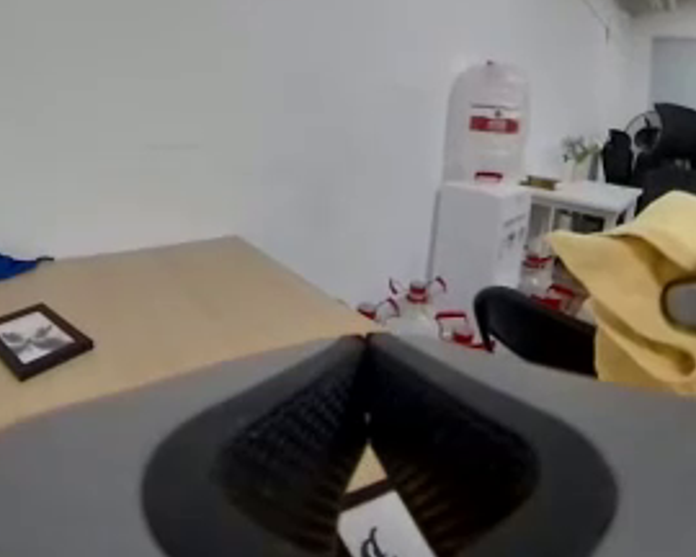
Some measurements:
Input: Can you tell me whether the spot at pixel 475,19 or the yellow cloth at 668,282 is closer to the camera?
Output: The yellow cloth at 668,282.
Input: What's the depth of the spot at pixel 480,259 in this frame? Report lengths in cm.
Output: Around 143.6 cm.
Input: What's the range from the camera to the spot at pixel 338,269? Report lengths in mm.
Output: Around 1277 mm.
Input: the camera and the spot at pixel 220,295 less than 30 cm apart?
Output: Nope.
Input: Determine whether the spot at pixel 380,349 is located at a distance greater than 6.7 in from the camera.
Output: Nope.
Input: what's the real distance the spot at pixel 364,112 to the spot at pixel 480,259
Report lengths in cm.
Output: Around 70.8 cm.
